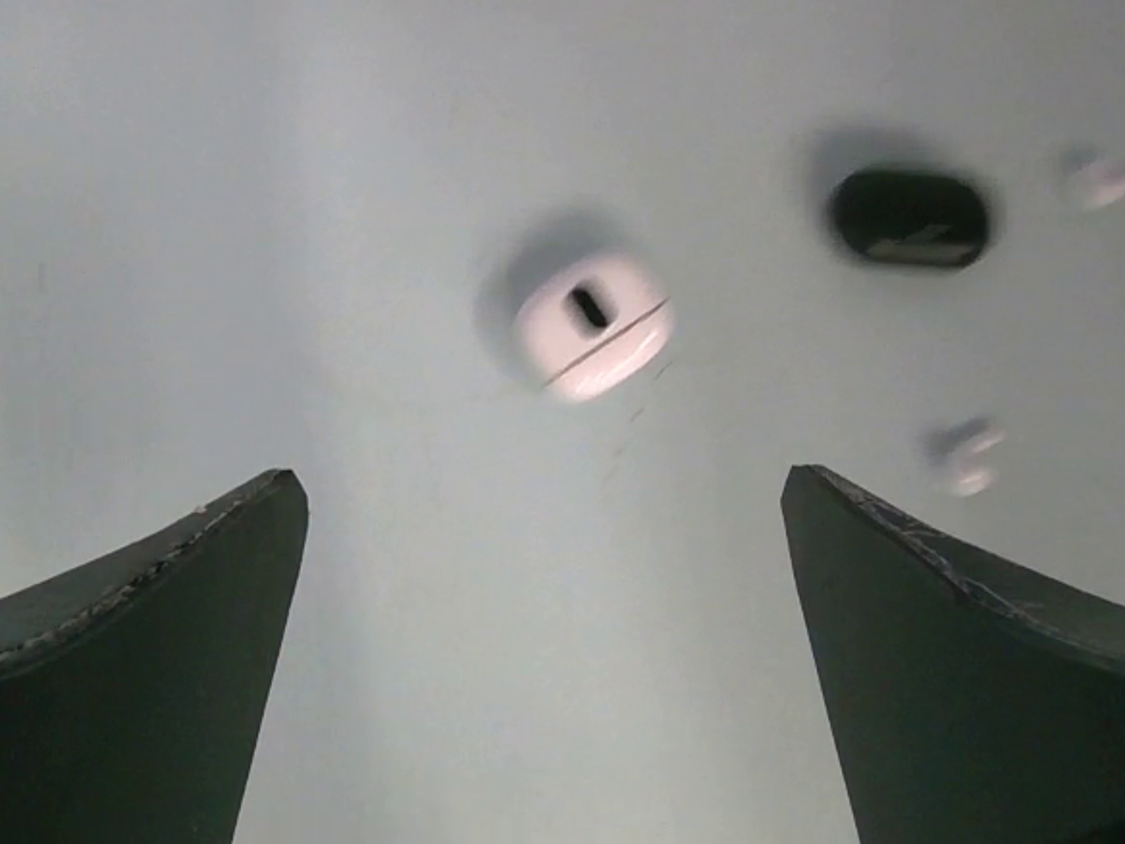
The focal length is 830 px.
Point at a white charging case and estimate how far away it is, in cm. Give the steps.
Location: (596, 318)
Opposite edges: (532, 362), (657, 285)
Span in the image = sqrt((657 - 532)^2 + (362 - 285)^2) = 147 px
Actual span ≈ 5.4 cm
Distance = focal length * actual span / span in the image = 830 * 5.4 / 147 = 30.5 cm
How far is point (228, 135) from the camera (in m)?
0.306
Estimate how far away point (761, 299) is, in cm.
33.0
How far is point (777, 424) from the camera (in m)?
0.330
